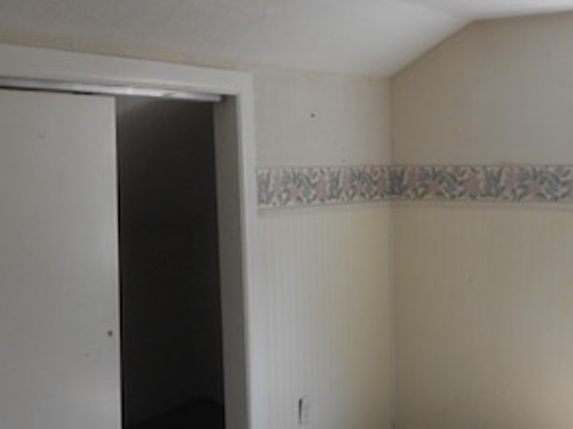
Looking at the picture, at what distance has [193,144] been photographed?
4.56 metres

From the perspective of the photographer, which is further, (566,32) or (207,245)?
(207,245)

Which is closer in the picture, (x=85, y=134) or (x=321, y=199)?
(x=85, y=134)

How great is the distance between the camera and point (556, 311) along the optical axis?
4.15 metres

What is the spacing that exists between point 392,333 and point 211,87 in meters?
1.80

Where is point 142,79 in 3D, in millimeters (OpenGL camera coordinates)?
(-509, 481, -3357)

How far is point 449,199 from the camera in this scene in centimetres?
446

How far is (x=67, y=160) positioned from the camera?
324 centimetres

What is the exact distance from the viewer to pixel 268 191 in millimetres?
3867

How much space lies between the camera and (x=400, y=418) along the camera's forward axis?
4.71 meters

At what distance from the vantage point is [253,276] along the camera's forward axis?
3.79 meters

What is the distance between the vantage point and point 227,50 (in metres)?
3.64

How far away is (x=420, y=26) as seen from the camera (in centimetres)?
414

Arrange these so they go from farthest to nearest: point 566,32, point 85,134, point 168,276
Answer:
point 168,276 > point 566,32 > point 85,134

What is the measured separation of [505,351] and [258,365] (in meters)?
1.32

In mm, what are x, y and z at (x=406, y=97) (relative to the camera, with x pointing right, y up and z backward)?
(620, 599, -4570)

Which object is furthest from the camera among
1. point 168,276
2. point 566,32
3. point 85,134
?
point 168,276

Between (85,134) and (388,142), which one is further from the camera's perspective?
(388,142)

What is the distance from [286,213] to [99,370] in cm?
110

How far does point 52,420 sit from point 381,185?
210cm

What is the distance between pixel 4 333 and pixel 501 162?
2.42 meters

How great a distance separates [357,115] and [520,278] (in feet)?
3.73

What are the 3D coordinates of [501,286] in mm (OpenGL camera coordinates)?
(1072, -355, -4322)
